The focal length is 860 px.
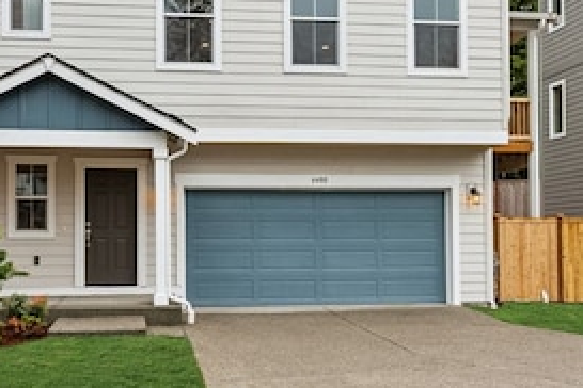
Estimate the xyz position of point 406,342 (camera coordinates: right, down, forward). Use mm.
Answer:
(1251, 1613, 9865)

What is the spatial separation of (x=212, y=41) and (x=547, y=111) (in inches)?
482

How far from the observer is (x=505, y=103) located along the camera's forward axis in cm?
1275

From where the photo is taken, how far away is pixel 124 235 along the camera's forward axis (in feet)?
39.5

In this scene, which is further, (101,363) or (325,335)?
(325,335)

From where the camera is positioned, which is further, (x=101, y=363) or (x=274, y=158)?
(x=274, y=158)

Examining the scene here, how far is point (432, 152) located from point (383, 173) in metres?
0.81

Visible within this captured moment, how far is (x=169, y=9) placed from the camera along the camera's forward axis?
11805 mm

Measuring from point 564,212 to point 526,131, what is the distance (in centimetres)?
469

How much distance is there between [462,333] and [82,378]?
4.85m

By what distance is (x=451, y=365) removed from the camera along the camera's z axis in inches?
334

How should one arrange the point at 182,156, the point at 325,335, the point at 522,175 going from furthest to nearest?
the point at 522,175 → the point at 182,156 → the point at 325,335

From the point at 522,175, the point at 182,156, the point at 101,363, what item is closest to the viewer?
the point at 101,363

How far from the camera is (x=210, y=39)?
469 inches

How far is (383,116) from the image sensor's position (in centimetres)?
1234

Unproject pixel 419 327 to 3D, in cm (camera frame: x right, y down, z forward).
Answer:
(155, 161, 1099)

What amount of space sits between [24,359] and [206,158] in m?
4.67

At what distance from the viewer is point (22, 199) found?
1167 cm

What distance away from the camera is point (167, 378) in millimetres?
7553

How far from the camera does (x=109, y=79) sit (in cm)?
1153

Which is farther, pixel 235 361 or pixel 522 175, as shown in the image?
pixel 522 175

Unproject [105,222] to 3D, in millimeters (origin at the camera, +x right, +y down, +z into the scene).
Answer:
(-2595, 398, 11946)

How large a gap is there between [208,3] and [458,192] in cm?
463
